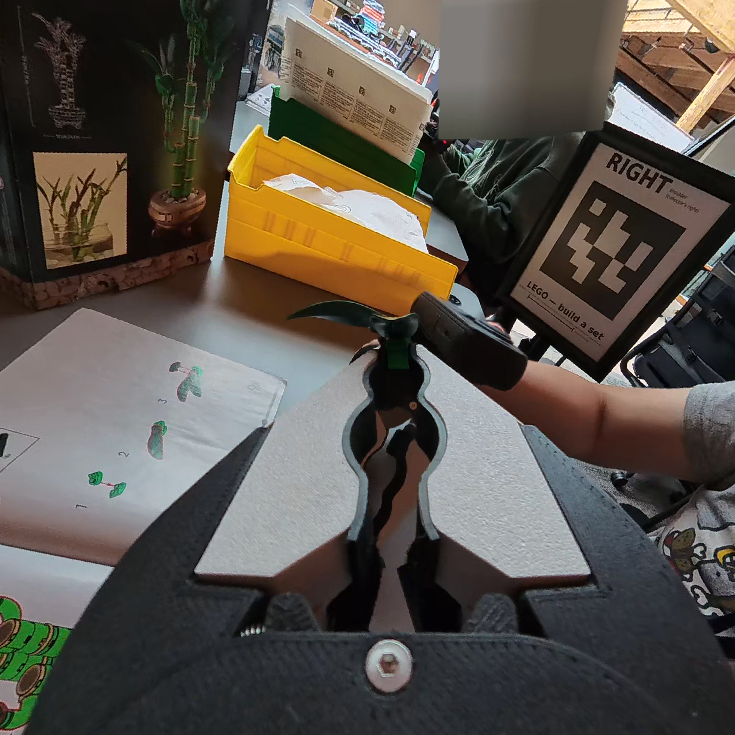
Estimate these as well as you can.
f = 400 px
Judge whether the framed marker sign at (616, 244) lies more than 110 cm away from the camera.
nope
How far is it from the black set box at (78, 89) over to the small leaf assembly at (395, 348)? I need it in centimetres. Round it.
30
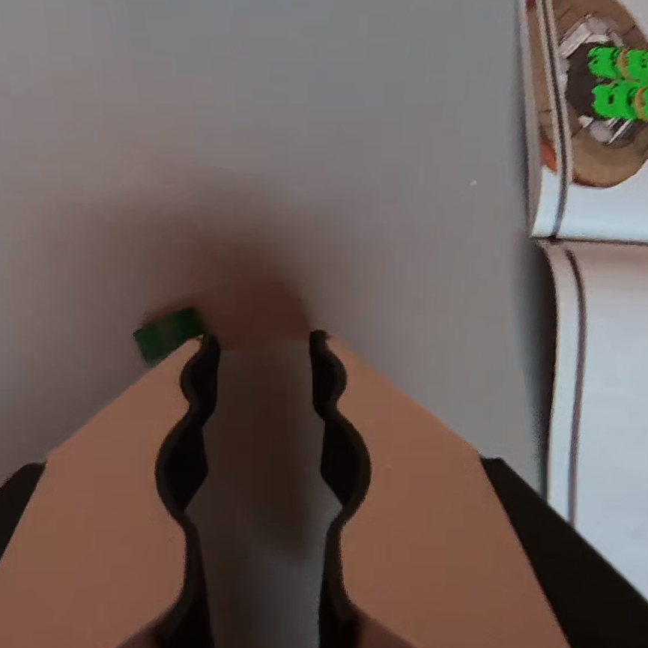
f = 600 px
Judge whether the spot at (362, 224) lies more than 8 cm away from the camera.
yep
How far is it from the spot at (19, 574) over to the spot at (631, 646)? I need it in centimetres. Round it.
7
